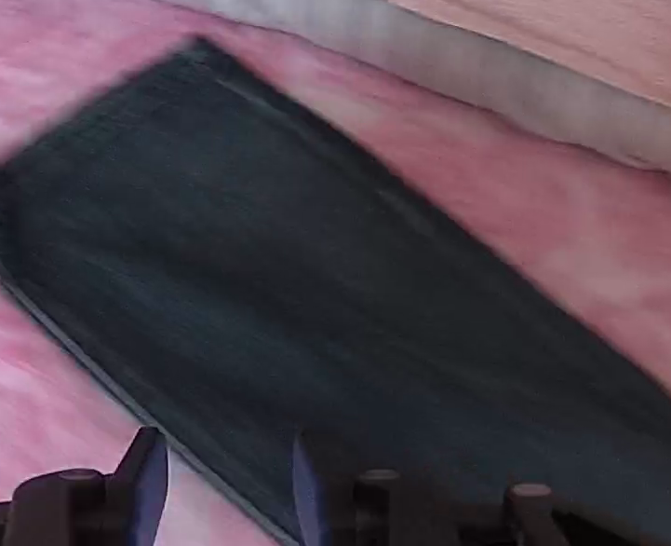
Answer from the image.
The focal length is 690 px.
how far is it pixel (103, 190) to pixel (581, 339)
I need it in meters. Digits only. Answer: 0.225
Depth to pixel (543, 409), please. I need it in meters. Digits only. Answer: 0.284
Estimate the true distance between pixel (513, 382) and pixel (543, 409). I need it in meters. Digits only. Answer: 0.018
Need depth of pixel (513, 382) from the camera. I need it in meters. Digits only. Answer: 0.286
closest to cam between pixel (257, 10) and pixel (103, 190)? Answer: pixel (103, 190)
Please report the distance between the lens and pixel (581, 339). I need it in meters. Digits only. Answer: 0.313
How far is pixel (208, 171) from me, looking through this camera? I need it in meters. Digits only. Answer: 0.298
